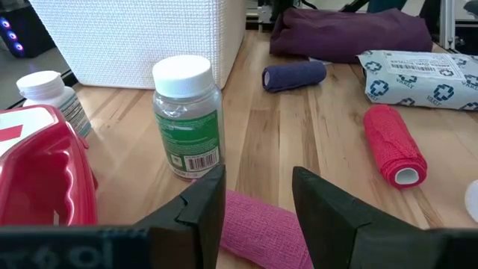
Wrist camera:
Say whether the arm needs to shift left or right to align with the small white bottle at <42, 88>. Relative to the end effector, the small white bottle at <42, 88> falls on the left.
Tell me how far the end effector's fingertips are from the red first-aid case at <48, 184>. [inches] The red first-aid case at <48, 184> is located 6.9 inches from the end effector's fingertips.
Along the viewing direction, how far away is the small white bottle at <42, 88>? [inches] The small white bottle at <42, 88> lies at roughly 10.3 inches from the camera.
